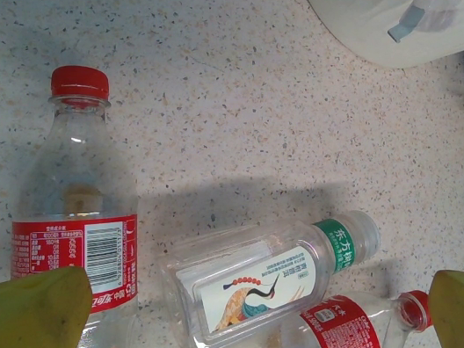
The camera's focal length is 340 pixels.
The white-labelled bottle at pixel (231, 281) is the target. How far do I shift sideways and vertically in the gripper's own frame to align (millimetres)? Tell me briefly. Move 16 mm left and 77 mm down.
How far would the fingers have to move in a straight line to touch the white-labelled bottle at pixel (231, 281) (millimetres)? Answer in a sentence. The distance from the fingertips to the white-labelled bottle at pixel (231, 281) is 109 mm.
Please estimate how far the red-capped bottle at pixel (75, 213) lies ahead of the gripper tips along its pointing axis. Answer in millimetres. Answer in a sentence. The fingertips would draw level with the red-capped bottle at pixel (75, 213) after a forward move of 68 mm.
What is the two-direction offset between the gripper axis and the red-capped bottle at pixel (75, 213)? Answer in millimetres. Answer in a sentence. It's 90 mm left and 25 mm down in the gripper's frame.
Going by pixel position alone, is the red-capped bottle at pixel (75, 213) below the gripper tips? No.
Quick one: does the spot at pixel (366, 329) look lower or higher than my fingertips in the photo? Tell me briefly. In the photo, the spot at pixel (366, 329) appears lower than the fingertips.
